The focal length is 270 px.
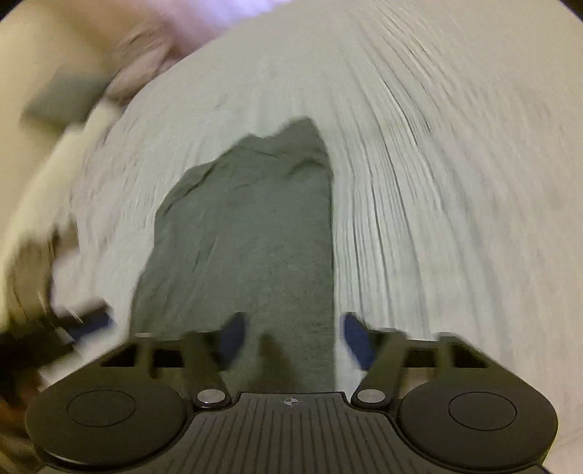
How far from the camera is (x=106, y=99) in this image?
1.006 metres

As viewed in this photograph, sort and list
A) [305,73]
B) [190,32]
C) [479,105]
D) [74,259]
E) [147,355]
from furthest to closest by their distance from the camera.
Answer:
[190,32] → [74,259] → [305,73] → [479,105] → [147,355]

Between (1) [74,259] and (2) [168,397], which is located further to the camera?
(1) [74,259]

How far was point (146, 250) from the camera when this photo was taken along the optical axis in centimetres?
28.1

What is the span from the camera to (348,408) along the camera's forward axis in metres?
0.053

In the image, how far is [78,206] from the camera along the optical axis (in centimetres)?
52.2

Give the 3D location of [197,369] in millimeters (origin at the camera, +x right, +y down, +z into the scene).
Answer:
(-28, 34, 68)

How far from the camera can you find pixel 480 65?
18.3 cm

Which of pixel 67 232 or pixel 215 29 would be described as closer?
pixel 67 232

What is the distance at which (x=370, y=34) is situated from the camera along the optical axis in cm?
29.2

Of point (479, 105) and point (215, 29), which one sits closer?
point (479, 105)

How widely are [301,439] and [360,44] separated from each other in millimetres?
417

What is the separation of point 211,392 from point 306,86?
33.2cm

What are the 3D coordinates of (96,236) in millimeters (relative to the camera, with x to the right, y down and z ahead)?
(-356, -26, 387)

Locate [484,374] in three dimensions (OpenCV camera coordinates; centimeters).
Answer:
(5.4, 3.5, 5.7)

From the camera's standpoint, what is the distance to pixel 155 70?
1026 mm

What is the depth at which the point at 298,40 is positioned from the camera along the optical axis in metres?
0.385

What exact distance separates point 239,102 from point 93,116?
3.900 feet

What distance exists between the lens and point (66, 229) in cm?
47.8

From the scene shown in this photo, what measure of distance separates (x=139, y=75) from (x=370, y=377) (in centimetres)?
155.3

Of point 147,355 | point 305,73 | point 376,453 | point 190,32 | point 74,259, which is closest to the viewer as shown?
point 376,453

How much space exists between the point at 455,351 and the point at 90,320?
30.8 cm

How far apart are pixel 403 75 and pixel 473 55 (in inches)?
3.79
